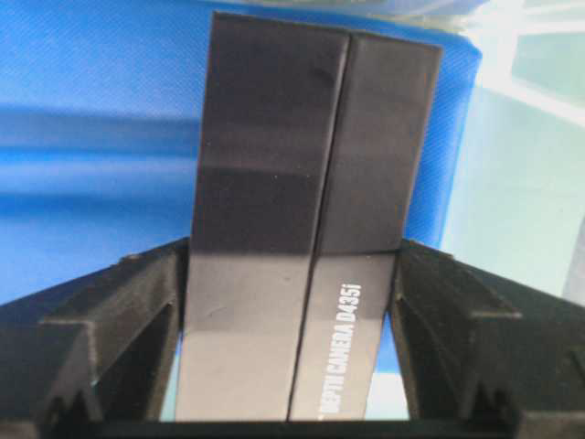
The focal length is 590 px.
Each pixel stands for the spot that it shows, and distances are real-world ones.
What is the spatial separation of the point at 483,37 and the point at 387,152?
0.361 ft

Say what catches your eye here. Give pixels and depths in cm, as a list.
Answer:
- box (302, 229): 14.4 cm

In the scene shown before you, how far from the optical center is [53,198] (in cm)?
24.4

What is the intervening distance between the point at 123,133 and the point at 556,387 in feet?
0.641

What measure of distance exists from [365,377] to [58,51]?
16.5 cm

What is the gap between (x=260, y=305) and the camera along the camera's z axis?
15.1 cm

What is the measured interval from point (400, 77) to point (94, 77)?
5.46 inches

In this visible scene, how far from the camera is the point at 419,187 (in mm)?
239

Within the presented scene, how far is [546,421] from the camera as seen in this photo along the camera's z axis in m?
0.078

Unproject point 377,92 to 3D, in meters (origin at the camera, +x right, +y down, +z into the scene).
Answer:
(0.020, -0.030, 0.135)

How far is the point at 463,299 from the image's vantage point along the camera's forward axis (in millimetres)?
100

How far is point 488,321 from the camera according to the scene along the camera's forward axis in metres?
0.091

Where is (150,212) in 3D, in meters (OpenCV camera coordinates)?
(-0.057, -0.006, 0.245)

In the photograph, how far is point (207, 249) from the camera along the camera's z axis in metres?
0.144

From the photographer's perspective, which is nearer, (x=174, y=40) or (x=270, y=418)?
(x=270, y=418)

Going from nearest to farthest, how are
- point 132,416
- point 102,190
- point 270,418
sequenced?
point 132,416 → point 270,418 → point 102,190

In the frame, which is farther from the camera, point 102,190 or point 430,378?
point 102,190

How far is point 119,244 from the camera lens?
9.79 inches
